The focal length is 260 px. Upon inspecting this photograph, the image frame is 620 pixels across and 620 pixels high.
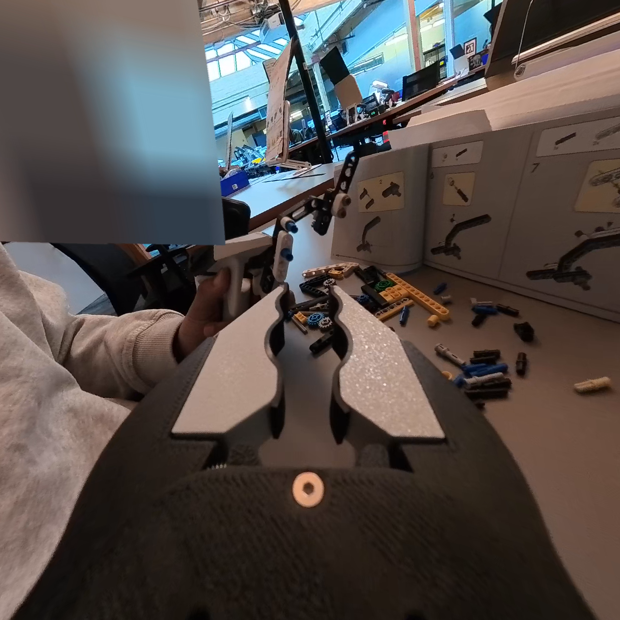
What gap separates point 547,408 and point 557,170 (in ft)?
0.528

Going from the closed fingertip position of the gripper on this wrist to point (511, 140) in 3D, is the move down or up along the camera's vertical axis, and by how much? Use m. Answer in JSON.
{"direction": "up", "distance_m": 0.116}

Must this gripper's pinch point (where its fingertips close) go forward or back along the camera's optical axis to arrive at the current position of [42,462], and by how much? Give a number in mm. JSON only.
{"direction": "forward", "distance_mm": 23}

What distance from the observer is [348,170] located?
0.165 meters

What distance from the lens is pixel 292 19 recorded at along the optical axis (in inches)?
51.92

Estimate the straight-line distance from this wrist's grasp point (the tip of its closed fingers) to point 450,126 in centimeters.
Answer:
22.1

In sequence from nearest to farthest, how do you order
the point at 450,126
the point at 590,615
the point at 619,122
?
1. the point at 590,615
2. the point at 619,122
3. the point at 450,126

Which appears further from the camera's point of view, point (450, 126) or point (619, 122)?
point (450, 126)

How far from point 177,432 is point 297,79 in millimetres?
6570

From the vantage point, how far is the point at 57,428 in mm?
200

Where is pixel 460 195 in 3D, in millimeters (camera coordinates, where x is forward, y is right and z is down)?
(247, 143, -108)

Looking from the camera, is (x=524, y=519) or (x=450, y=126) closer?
(x=524, y=519)

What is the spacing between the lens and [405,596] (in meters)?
0.038

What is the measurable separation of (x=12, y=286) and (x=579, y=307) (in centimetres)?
47.0

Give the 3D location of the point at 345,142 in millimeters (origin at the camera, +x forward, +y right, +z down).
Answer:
(2906, 391, -1870)

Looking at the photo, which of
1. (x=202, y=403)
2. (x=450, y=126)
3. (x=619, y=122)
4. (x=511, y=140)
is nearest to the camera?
(x=202, y=403)

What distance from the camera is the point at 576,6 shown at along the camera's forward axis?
0.278 metres

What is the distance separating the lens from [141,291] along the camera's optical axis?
1.362 metres

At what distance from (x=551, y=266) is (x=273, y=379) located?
237 mm

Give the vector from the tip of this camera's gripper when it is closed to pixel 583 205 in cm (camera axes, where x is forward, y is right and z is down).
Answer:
(2.2, 18.3, -5.6)

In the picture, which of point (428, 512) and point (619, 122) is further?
point (619, 122)

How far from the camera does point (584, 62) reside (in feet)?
0.548

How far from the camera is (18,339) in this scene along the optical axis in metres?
0.207

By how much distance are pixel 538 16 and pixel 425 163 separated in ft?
0.836

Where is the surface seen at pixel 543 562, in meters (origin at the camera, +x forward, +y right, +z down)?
(0.044, 0.040, 0.043)

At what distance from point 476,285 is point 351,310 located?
8.23 inches

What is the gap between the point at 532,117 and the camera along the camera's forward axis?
191mm
